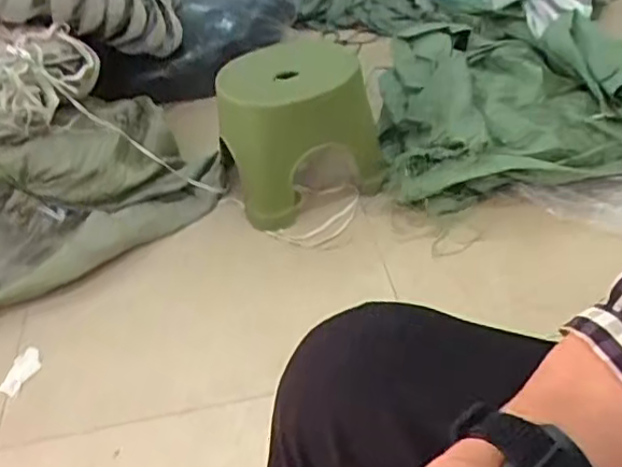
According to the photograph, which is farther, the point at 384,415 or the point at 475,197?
the point at 475,197

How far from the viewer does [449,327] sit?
39.7 centimetres

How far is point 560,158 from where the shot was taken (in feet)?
3.503

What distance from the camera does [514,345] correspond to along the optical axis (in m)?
0.391

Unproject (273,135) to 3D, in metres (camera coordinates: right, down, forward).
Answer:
(-0.062, -0.165, 1.080)

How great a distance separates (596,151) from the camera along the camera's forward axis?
1071 millimetres

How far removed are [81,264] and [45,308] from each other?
9.4 centimetres

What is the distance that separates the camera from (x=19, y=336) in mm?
1040

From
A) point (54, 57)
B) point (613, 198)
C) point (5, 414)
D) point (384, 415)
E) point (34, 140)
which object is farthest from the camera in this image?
point (54, 57)

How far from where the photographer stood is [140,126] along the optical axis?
4.523ft

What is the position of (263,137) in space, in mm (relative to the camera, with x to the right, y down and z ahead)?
(-81, -164, 1093)

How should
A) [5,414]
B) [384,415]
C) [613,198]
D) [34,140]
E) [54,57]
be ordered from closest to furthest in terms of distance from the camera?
[384,415] → [5,414] → [613,198] → [34,140] → [54,57]

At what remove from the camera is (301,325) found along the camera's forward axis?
99.8 centimetres

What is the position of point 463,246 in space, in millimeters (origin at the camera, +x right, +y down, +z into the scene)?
(248, 22, 1047)

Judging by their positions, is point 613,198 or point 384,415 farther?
point 613,198

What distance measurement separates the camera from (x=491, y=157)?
1.077 meters

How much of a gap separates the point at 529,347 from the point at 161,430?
24.07 inches

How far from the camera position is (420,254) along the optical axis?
105.7 cm

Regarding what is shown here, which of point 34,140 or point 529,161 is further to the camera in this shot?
point 34,140

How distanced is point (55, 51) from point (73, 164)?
253mm

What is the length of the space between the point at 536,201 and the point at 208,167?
61.7 cm

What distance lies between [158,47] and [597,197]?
102.9cm

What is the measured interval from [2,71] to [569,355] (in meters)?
1.119
